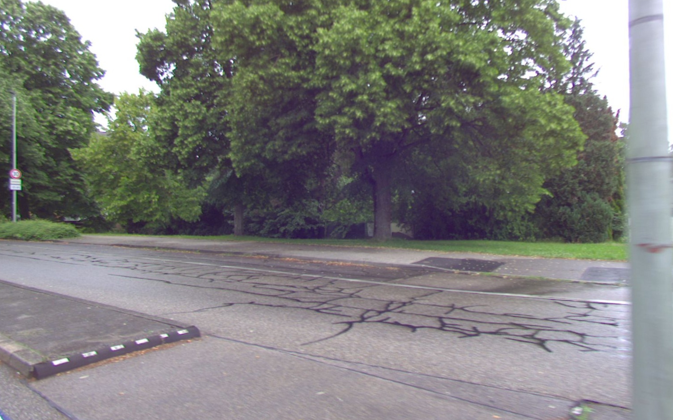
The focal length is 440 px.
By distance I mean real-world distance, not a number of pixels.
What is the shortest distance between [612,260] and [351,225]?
828 inches

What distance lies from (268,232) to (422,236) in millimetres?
12521

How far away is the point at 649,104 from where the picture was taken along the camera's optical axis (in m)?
1.76

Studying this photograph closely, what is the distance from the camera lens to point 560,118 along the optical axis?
12.3m

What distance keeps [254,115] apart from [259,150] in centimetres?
140

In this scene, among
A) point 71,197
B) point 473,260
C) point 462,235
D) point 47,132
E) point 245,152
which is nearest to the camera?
point 473,260

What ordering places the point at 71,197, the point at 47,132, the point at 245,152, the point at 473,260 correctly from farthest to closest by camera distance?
the point at 71,197, the point at 47,132, the point at 245,152, the point at 473,260

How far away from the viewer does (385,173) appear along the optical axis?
667 inches

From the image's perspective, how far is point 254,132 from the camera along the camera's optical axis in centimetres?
1743

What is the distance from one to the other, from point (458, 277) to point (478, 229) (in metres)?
16.8

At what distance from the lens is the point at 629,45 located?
1856mm

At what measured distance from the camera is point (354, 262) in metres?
13.9

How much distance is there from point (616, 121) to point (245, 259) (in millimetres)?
23878

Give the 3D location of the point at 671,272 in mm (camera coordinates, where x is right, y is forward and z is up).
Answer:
(8079, 10315, -1464)

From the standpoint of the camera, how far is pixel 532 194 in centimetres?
1430

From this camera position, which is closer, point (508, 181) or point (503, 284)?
point (503, 284)

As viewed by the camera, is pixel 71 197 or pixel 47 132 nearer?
pixel 47 132

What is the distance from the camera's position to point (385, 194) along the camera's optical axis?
18.8 meters

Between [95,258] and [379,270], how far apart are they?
1002cm

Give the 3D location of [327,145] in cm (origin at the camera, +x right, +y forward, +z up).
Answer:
(-41, 2209, 312)

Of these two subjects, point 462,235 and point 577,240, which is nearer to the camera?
point 577,240

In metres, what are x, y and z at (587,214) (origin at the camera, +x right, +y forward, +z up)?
(13.40, 23.06, -0.23)

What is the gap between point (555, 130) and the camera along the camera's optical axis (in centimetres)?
1204
